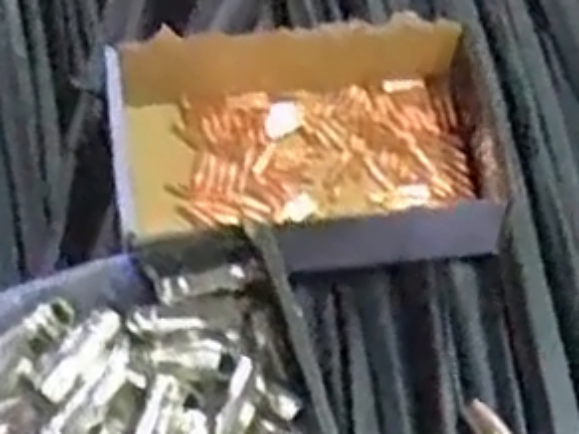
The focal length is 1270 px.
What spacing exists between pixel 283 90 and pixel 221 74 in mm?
37

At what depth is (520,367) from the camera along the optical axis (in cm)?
65.3

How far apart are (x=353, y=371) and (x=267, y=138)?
149mm

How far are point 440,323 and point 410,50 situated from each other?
0.16 metres

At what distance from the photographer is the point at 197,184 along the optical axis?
2.296ft

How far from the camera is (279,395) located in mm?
595

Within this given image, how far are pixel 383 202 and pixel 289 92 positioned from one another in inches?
3.61

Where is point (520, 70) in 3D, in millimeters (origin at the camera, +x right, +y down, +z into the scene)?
(140, -89, 769)

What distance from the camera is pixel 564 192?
721mm

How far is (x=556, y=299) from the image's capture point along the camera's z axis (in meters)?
0.68

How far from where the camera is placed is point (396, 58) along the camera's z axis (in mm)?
721

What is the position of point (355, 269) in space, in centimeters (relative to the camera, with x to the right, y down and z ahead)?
(3.5, 2.8, 66.7)

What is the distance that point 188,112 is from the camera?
72.4 centimetres

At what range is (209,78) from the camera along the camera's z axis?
72.3 centimetres

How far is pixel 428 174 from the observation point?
0.71 meters

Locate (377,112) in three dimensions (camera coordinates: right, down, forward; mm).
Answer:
(50, -60, 729)
